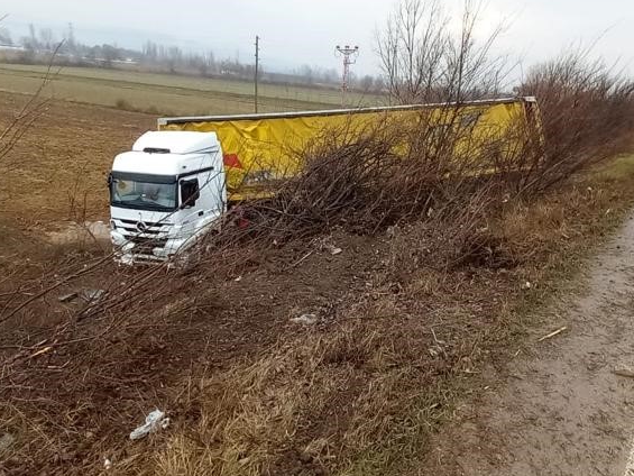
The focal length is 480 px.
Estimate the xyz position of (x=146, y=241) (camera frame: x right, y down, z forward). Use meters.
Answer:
(-1.69, 0.05, 4.91)

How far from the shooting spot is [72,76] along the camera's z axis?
68.2 m

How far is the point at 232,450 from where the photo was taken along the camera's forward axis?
276cm

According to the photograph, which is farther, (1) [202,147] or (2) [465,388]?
(1) [202,147]

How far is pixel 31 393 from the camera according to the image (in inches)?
130

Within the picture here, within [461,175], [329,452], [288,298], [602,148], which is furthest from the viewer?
[602,148]

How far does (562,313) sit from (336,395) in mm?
2732

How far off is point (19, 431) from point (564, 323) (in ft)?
14.8

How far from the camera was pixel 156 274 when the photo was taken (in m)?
4.43

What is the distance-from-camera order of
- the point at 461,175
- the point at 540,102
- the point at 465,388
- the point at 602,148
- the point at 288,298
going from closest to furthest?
the point at 465,388
the point at 288,298
the point at 461,175
the point at 540,102
the point at 602,148

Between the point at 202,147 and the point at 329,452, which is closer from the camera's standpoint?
the point at 329,452

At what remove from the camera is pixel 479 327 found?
437 cm

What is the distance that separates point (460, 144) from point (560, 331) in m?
5.72

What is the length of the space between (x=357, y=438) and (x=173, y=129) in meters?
9.78

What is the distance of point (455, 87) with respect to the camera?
31.3ft

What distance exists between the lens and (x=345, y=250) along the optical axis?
7167 millimetres

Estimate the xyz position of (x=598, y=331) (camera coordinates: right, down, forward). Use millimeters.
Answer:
(2674, 888, 4330)

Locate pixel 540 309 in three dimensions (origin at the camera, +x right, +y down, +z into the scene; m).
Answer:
(2.31, 0.73, 4.75)

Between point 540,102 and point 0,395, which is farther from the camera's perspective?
point 540,102

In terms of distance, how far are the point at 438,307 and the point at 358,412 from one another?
1.97 metres

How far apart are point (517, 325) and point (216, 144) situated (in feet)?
25.9

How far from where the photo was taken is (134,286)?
4.06 metres

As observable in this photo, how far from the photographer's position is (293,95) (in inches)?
2394
